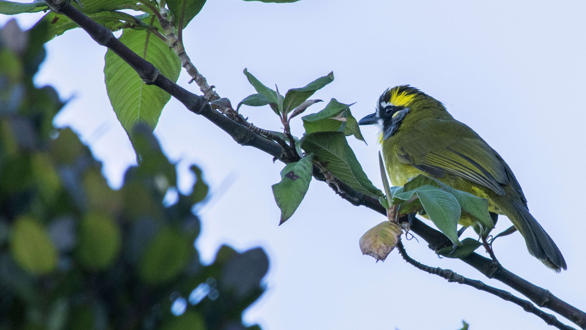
From the image, the width of the yellow-eared bulbul is estimated at 6.7 cm.
The estimate for the length of the yellow-eared bulbul is 18.0 cm.
The yellow-eared bulbul has a depth from the camera of 55.7 cm.
